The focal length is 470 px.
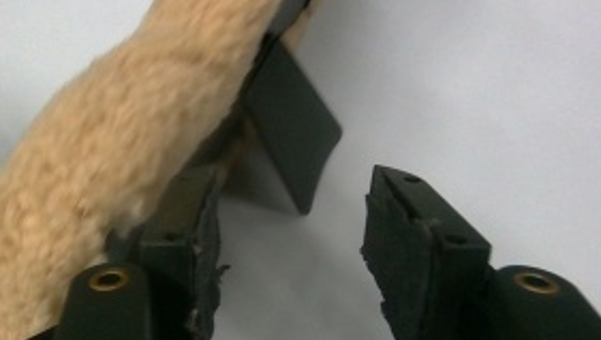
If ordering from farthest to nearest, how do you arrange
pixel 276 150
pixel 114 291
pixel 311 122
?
pixel 311 122 → pixel 276 150 → pixel 114 291

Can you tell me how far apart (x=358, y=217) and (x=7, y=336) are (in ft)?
0.54

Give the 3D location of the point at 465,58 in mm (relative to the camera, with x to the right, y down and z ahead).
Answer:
(87, -59, 262)

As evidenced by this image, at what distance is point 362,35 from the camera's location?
273 mm

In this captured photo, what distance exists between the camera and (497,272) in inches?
2.95

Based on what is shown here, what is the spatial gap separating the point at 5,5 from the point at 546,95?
330 millimetres

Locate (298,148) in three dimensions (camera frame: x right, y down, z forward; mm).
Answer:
(-1, -9, 199)

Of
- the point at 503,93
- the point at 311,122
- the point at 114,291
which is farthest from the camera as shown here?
the point at 503,93

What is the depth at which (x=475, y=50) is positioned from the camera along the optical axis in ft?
0.87

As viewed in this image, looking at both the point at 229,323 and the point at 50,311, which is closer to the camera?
the point at 50,311

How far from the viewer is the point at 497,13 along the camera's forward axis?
27.9 centimetres

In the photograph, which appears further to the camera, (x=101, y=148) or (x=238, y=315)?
(x=238, y=315)

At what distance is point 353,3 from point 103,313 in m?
0.26

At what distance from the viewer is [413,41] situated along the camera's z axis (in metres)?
0.27

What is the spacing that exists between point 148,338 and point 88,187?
1.54 inches

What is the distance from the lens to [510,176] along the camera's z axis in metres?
0.23

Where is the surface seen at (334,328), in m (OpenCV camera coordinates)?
(0.013, 0.064, 0.189)

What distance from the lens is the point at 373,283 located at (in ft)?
0.65

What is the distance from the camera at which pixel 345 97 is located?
0.819 feet

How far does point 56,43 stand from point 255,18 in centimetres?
20.9

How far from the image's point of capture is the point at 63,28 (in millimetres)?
280

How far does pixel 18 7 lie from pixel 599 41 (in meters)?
0.35

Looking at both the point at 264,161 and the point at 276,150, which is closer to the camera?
the point at 276,150
